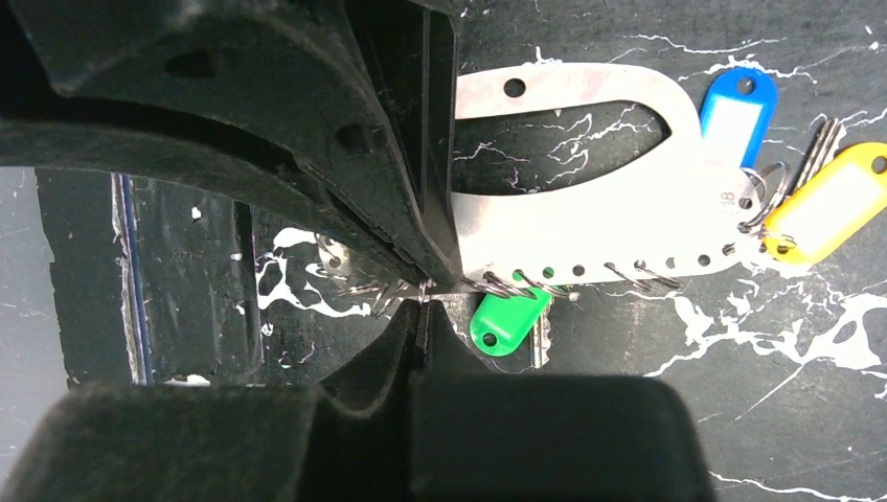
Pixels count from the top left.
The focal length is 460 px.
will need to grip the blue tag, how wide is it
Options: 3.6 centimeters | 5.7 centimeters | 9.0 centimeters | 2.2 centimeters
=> 2.2 centimeters
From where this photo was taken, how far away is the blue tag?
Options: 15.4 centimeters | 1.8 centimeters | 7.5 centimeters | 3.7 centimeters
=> 15.4 centimeters
